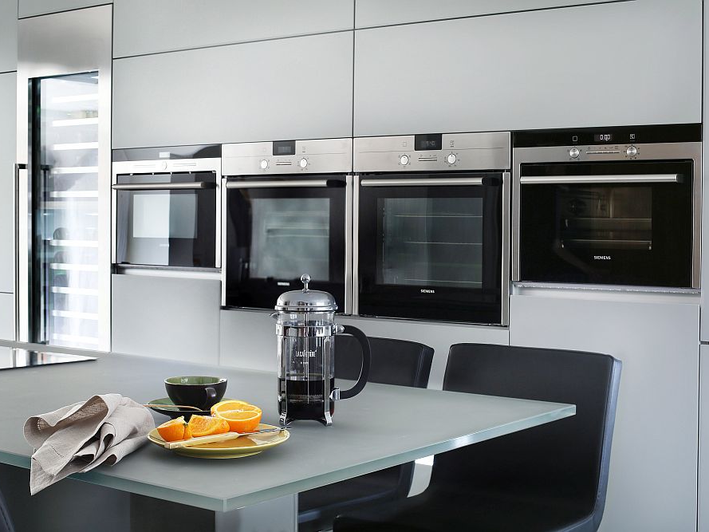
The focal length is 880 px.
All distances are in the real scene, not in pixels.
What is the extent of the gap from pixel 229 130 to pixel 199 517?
2683 mm

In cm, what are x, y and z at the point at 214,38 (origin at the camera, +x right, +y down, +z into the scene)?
(-64, -104, 406)

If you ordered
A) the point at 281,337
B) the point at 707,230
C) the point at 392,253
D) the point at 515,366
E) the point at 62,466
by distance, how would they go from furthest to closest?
1. the point at 392,253
2. the point at 707,230
3. the point at 515,366
4. the point at 281,337
5. the point at 62,466

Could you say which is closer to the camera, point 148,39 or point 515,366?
point 515,366

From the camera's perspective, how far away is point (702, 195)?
9.49 ft

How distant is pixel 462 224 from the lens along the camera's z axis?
3369 mm

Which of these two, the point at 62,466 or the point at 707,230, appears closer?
the point at 62,466

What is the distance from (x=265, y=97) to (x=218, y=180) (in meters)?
0.44

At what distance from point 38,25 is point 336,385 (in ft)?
11.5

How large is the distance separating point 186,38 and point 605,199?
7.04 ft

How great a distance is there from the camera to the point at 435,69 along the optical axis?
342cm

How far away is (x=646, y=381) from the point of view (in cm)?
295

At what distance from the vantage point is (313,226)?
3.74m

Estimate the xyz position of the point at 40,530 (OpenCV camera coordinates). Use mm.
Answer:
(-663, 557, 1872)

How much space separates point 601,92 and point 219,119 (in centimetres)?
176

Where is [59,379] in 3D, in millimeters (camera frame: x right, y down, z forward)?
(-667, 256, 2006)

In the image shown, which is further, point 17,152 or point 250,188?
point 17,152

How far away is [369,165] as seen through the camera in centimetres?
357

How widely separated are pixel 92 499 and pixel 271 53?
2.51 metres

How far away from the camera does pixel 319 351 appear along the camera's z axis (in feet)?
5.21

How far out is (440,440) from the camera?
4.65ft

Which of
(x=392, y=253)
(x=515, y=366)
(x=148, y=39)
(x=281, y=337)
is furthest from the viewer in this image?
(x=148, y=39)

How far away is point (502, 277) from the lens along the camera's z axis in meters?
3.28
